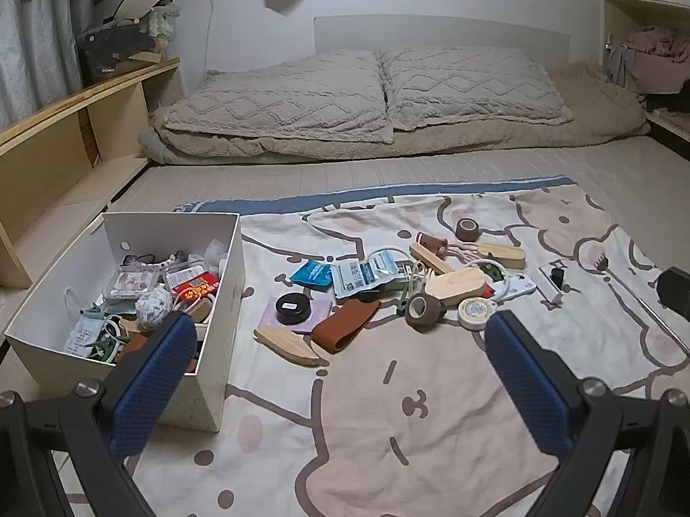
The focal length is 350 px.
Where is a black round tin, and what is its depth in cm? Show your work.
Position in the image: (292, 308)
Edge pixels: (276, 310), (311, 308)
Apparent span = √((311 - 276)² + (310 - 308)²) = 35 px
Real span ≈ 4.8 cm
Distance from the camera = focal length · real span / apparent span = 350 · 4.8 / 35 = 48.0 cm
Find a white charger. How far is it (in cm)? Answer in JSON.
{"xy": [515, 286], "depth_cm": 47.6}
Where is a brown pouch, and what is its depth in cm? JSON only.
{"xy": [346, 325], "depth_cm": 42.8}
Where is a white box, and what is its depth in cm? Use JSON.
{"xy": [206, 393], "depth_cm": 28.0}
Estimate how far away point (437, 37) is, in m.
1.119
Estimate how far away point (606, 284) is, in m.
0.457
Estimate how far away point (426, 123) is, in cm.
93.2
